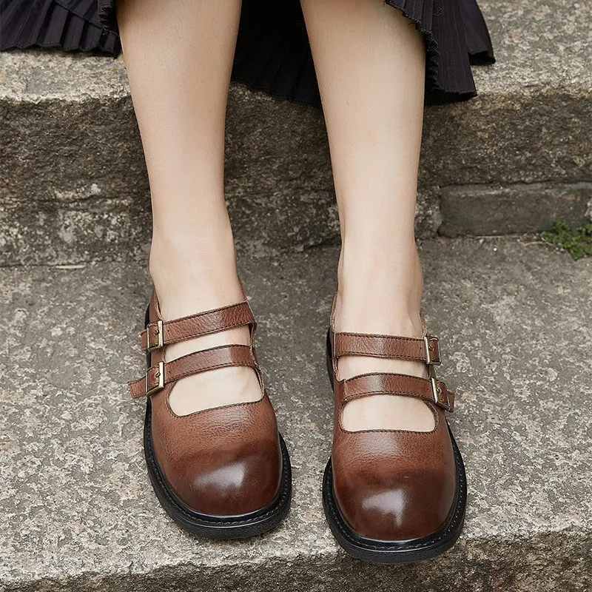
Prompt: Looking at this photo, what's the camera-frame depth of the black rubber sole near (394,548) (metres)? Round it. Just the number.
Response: 0.83

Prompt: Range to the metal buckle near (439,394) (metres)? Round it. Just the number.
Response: 0.90

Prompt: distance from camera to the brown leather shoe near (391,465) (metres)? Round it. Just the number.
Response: 0.85

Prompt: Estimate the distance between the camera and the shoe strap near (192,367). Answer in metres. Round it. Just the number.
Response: 0.89

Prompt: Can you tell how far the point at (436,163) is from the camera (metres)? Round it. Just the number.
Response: 1.10

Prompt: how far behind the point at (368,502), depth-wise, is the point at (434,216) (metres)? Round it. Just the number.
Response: 0.30

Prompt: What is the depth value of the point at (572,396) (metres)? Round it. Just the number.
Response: 0.98

